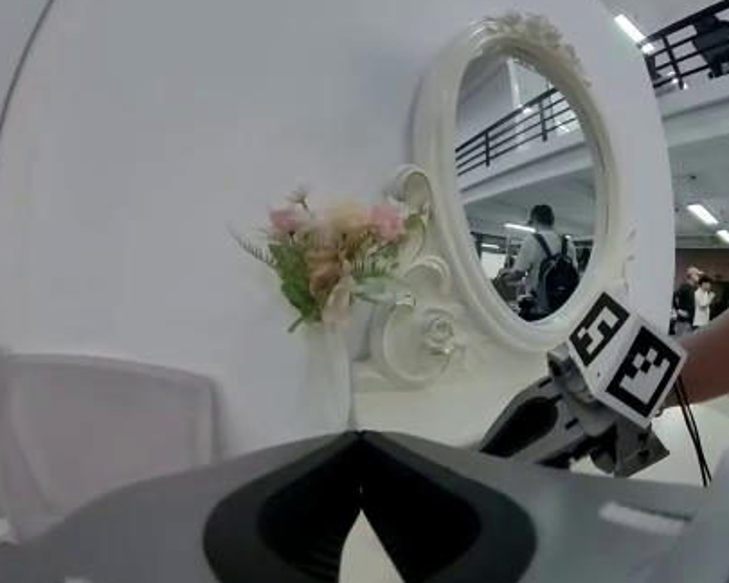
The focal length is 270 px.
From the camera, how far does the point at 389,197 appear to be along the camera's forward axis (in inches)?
15.00

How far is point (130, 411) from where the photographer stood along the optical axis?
0.29 meters

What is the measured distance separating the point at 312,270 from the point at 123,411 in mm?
352

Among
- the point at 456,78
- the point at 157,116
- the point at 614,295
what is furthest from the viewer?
the point at 456,78

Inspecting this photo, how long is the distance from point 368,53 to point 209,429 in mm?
614

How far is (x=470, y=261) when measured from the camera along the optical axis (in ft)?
1.27

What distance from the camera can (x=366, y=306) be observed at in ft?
1.26

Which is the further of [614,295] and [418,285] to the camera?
[418,285]

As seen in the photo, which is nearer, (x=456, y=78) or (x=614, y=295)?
(x=614, y=295)

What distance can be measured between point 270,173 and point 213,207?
0.09 m

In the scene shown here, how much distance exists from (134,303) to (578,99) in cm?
95.2

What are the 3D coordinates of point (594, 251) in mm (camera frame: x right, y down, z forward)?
(538, -99, 524)

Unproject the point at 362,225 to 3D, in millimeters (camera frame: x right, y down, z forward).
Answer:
(-2, -58, 236)

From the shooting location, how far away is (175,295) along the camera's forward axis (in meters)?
0.33

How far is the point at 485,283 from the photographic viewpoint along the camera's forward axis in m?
0.40

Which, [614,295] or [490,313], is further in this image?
[490,313]

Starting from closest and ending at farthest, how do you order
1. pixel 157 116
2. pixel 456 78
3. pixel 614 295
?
1. pixel 614 295
2. pixel 157 116
3. pixel 456 78

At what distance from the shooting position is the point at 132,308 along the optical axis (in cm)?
32.1

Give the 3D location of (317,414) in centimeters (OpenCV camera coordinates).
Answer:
(-5.5, 14.4, 29.7)

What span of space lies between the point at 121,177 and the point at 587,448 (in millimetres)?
622

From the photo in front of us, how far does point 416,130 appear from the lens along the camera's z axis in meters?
0.38

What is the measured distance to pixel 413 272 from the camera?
37.7 centimetres

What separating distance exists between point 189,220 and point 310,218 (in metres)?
0.20
